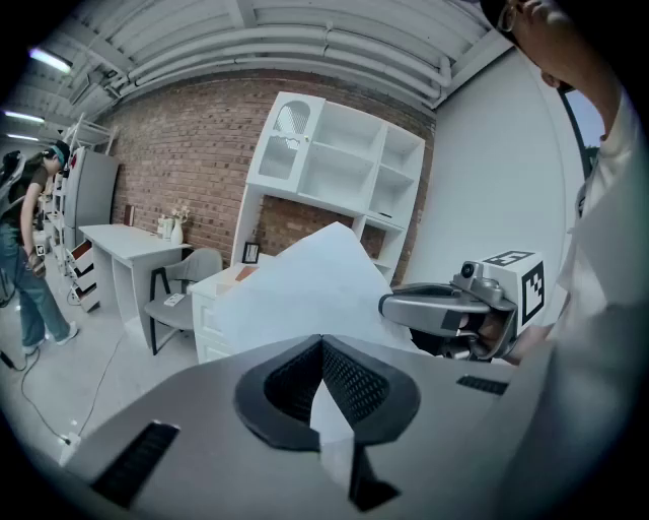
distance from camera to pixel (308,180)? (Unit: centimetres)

About 102.0 cm

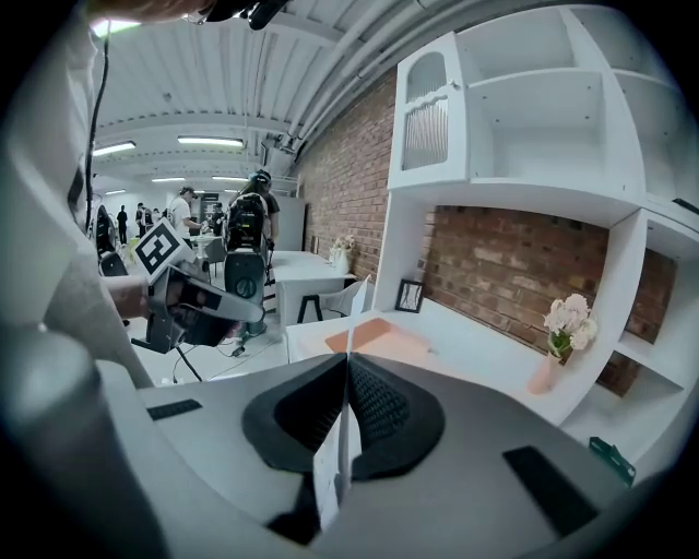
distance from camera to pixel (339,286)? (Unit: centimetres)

About 127.4 cm

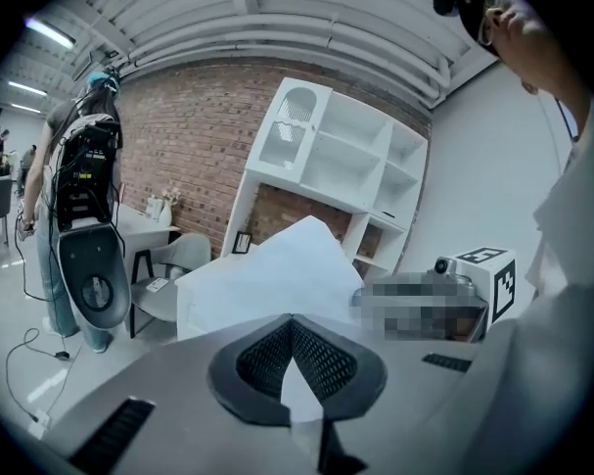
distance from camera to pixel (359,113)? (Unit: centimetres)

About 76.7 cm

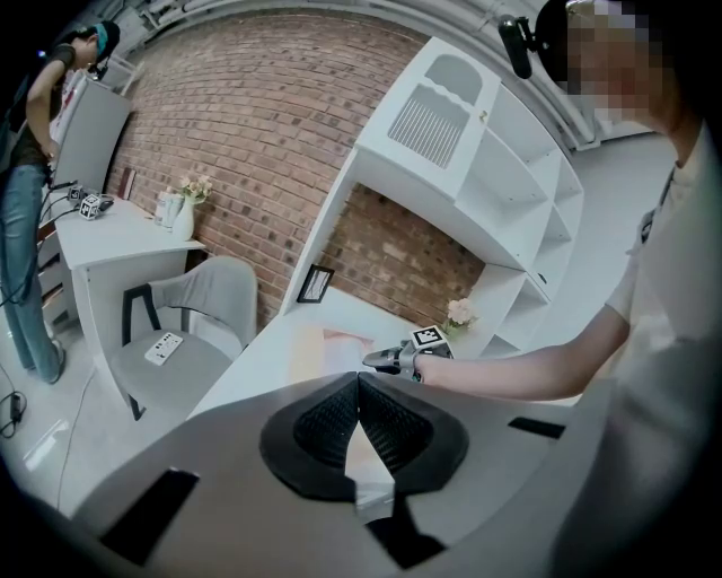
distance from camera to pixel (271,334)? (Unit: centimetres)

About 37.8 cm

